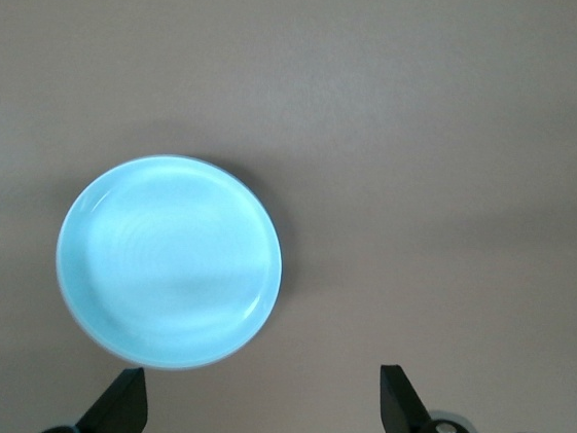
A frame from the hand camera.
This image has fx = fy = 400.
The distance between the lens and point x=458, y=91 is 34 cm.
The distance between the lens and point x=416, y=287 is 37 cm.
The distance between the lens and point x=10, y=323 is 35 cm.
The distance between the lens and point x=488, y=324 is 38 cm.
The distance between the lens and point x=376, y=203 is 35 cm.
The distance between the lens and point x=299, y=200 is 35 cm.
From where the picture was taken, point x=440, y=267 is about 37 cm away.
